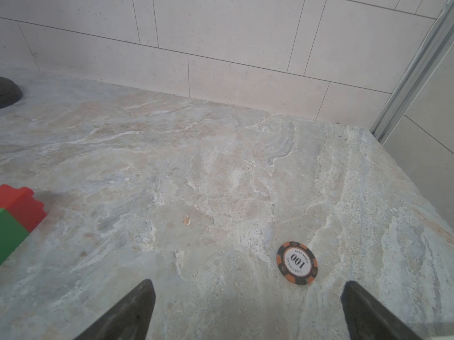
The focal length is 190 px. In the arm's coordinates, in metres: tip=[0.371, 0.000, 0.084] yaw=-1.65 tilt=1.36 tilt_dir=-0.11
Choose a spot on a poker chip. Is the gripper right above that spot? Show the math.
Poker chip: pixel (297, 262)
Spot straight below the gripper: (236, 334)
Gap right in the picture ≈ 0.056 m
Gap up in the picture ≈ 0.055 m
Picture right, in the arm's axes = (cos(yaw), sin(yaw)) = (cos(-1.65), sin(-1.65)) = (-0.079, -0.997)
Picture up, in the arm's axes = (-sin(yaw), cos(yaw)) = (0.997, -0.079)
Move = gap right * picture right + gap up * picture up = 0.056 * (-0.079, -0.997) + 0.055 * (0.997, -0.079) = (0.050, -0.060) m
Goal = tip + move = (0.371, 0.000) + (0.050, -0.060) = (0.421, -0.060) m
Length of the move = sqrt(0.050^2 + (-0.060)^2) = 0.078 m
Lined up (within 0.02 m)? 0.078 >= 0.02, so no
